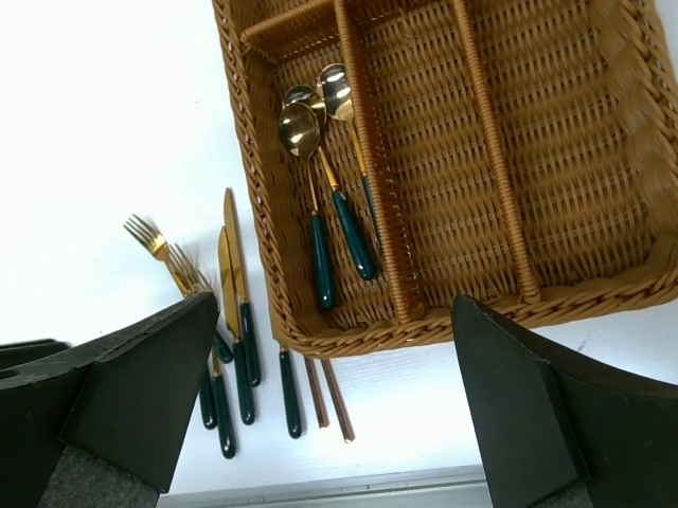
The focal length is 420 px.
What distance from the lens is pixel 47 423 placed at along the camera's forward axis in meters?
0.068

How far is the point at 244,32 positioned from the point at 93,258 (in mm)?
317

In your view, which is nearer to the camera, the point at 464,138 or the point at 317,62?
the point at 464,138

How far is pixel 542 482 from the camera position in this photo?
0.079 m

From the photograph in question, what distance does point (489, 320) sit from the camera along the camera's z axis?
11.3 cm

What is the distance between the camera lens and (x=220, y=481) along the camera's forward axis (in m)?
0.421

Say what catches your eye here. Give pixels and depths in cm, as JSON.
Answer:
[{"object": "forks", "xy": [143, 231], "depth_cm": 45.0}, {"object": "tray", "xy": [593, 296], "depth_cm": 25.5}, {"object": "chopsticks", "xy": [337, 400], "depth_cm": 37.6}]

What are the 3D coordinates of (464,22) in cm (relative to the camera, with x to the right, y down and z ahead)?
(7.9, -15.6, 28.1)

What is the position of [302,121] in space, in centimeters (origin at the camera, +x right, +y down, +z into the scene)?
(-4.0, -11.3, 36.2)

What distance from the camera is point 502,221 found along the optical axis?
323 mm

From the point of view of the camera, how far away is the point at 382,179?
323mm

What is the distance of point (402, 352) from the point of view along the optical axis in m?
0.358

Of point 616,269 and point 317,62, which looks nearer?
point 616,269

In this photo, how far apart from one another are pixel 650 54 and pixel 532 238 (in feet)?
0.444

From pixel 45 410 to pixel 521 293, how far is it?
26.2 centimetres

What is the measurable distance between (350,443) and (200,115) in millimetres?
354

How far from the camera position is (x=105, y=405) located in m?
0.083

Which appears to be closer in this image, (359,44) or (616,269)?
(616,269)
